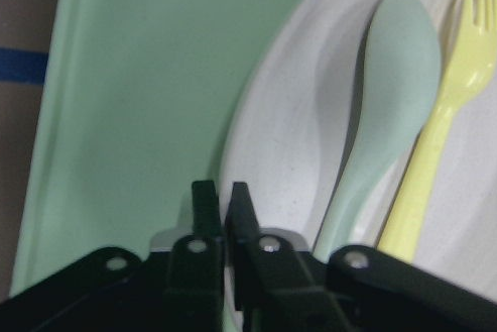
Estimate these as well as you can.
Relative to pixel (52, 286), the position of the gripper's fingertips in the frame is higher.
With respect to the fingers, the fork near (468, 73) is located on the right.
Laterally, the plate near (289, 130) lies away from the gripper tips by 2.6 cm right.
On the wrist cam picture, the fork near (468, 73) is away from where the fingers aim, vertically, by 4.2 cm up.
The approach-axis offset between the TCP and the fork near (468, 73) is 3.9 cm.
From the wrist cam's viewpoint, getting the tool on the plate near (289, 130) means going up.
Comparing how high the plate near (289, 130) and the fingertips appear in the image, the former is higher.
